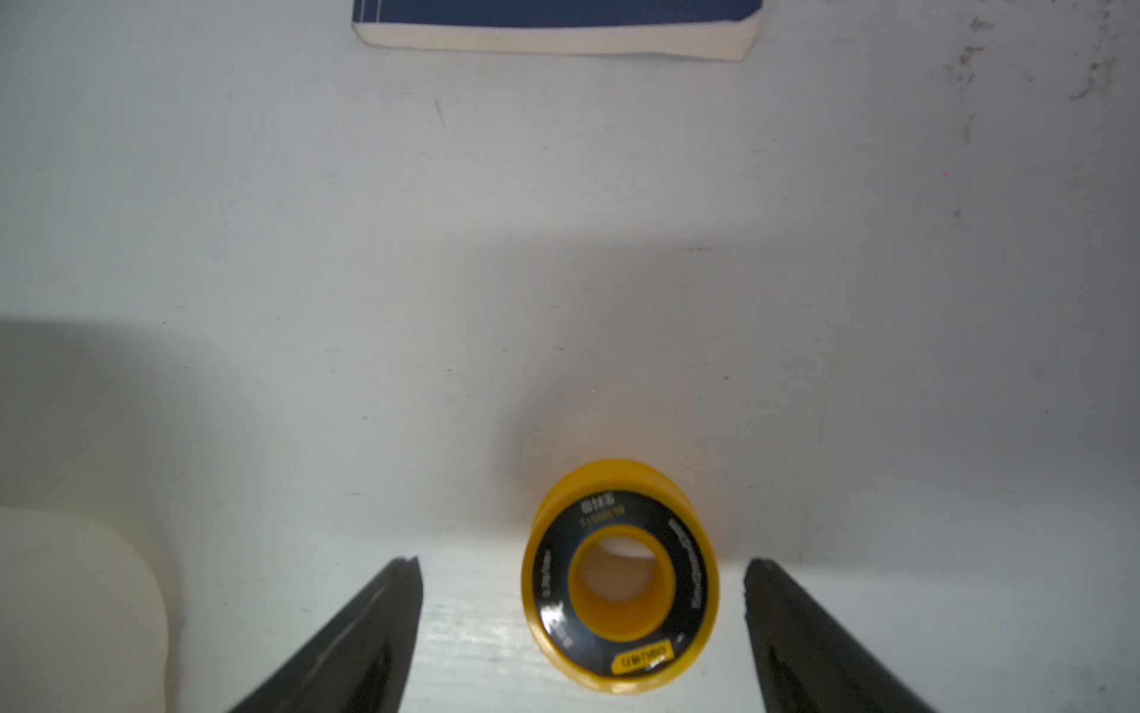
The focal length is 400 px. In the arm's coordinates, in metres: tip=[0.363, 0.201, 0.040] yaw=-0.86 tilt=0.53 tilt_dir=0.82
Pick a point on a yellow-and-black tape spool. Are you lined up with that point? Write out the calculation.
Yellow-and-black tape spool: pixel (623, 647)
Going straight down, the gripper lands at: (578, 554)
Gap right in the image ≈ 0.012 m
Gap up in the image ≈ -0.023 m
Image right, in the arm's axes = (cos(yaw), sin(yaw)) = (cos(-0.86), sin(-0.86)) = (0.652, -0.758)
Image up, in the arm's axes = (-sin(yaw), cos(yaw)) = (0.758, 0.652)
Move = gap right × image right + gap up × image up = 0.012 × (0.652, -0.758) + (-0.023) × (0.758, 0.652) = (-0.010, -0.024) m
Target = tip + move = (0.363, 0.201) + (-0.010, -0.024) = (0.353, 0.177) m
Length of the move = √((-0.010)² + (-0.024)²) = 0.026 m
Lined up (within 0.02 m)? 0.026 ≥ 0.02, so no
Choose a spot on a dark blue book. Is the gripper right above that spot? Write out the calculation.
Dark blue book: pixel (698, 28)
Going straight down, the gripper lands at: (578, 554)
Gap right in the image ≈ 0.034 m
Gap up in the image ≈ 0.146 m
Image right, in the arm's axes = (cos(yaw), sin(yaw)) = (cos(-0.86), sin(-0.86)) = (0.652, -0.758)
Image up, in the arm's axes = (-sin(yaw), cos(yaw)) = (0.758, 0.652)
Move = gap right × image right + gap up × image up = 0.034 × (0.652, -0.758) + 0.146 × (0.758, 0.652) = (0.133, 0.069) m
Target = tip + move = (0.363, 0.201) + (0.133, 0.069) = (0.496, 0.270) m
Length of the move = √(0.133² + 0.069²) = 0.150 m
Lined up (within 0.02 m)? 0.150 ≥ 0.02, so no
